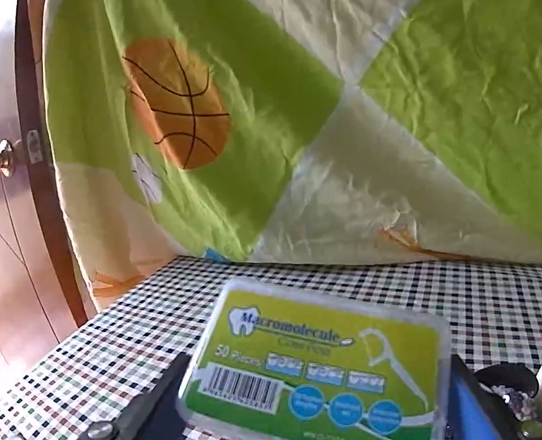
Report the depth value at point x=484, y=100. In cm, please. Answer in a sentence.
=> I'd say 26 cm.
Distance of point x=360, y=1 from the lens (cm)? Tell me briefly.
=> 27 cm.
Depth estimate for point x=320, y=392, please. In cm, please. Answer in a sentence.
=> Its depth is about 9 cm.
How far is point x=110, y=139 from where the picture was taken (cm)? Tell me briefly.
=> Roughly 44 cm from the viewpoint.
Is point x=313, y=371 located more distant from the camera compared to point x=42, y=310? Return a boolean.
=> False
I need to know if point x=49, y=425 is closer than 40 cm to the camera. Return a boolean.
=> True
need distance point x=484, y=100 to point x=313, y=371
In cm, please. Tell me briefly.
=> Straight line: 29 cm.
